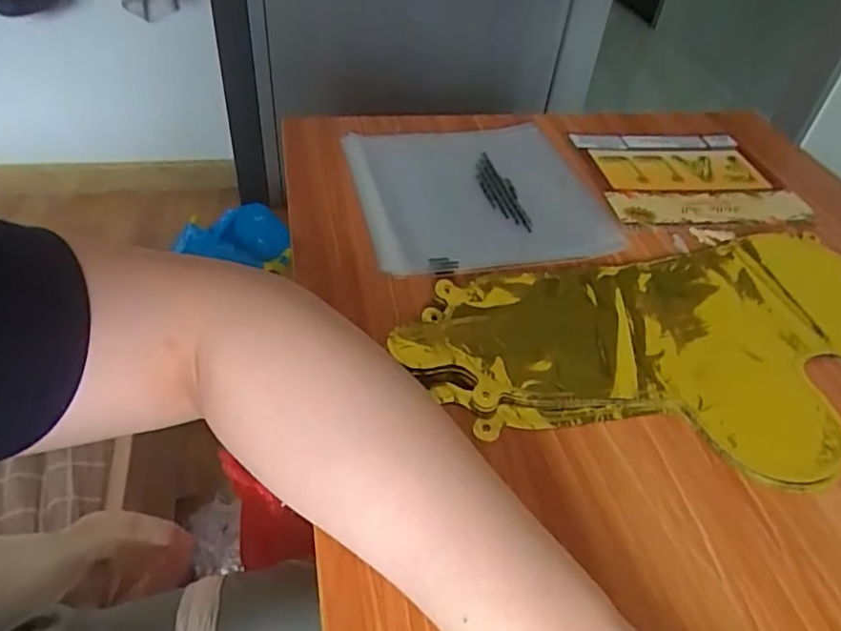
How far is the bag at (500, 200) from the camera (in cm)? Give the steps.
Opposite edges: (365, 222), (606, 207)
Real size ≈ 21.2 cm
Size in pixels = √((606 - 365)² + (222 - 207)²) = 241 px
Focal length ≈ 600 px
Depth = focal length · real size / size in pixels = 600 · 21.2 / 241 = 52.8 cm
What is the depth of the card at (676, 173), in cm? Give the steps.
Opposite edges: (569, 135), (812, 215)
Real size ≈ 24.3 cm
Size in pixels = √((812 - 569)² + (215 - 135)²) = 256 px
Depth = focal length · real size / size in pixels = 600 · 24.3 / 256 = 57.0 cm
